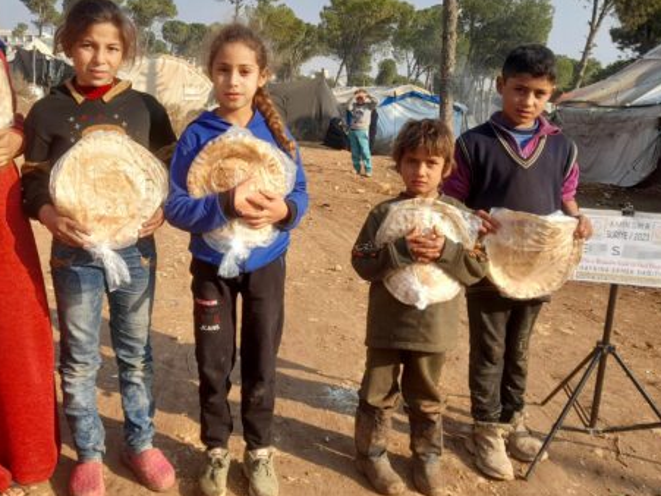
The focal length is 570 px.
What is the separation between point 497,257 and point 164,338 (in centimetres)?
259

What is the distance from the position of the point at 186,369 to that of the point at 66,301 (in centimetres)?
174

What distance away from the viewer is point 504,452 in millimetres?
3113

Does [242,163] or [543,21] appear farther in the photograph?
[543,21]

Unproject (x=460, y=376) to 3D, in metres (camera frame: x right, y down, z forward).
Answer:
(0.91, 0.90, 4.16)

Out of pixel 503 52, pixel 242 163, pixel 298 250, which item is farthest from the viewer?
pixel 503 52

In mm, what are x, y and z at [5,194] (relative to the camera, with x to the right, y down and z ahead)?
(-1240, -204, 2073)

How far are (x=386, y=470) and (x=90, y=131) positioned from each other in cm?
204

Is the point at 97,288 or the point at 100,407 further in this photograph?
the point at 100,407

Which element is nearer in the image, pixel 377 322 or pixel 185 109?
pixel 377 322

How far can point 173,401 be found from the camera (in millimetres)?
3401

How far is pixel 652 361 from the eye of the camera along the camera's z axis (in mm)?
4961

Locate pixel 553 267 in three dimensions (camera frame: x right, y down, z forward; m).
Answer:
(1.06, 0.09, 2.88)

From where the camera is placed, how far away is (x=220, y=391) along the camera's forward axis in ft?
8.23

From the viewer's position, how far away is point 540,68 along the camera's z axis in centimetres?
281

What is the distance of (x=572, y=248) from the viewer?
293 centimetres

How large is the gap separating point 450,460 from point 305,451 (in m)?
0.77

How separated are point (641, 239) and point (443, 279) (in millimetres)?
1358

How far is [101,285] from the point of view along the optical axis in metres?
2.29

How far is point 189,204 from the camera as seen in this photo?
7.10ft

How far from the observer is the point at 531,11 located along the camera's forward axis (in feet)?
160

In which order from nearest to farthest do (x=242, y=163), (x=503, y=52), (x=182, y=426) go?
(x=242, y=163) → (x=182, y=426) → (x=503, y=52)

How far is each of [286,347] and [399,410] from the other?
110cm
